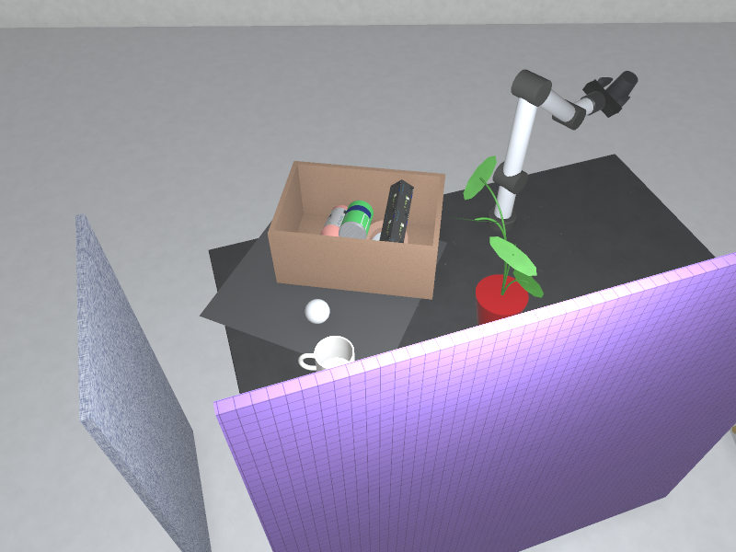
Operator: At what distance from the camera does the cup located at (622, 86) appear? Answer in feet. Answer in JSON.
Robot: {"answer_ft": 5.4}
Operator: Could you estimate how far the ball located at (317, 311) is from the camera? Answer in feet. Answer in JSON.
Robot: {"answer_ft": 4.4}
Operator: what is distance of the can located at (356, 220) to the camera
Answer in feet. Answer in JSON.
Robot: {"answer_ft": 4.5}
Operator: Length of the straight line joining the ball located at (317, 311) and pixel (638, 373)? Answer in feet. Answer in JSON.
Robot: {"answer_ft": 2.2}
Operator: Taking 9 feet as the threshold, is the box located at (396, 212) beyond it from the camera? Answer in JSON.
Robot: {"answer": false}
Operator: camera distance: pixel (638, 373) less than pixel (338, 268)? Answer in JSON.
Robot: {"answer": true}
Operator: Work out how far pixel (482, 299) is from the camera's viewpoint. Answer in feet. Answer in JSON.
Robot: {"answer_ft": 4.3}
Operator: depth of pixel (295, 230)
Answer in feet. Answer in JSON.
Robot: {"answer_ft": 5.1}
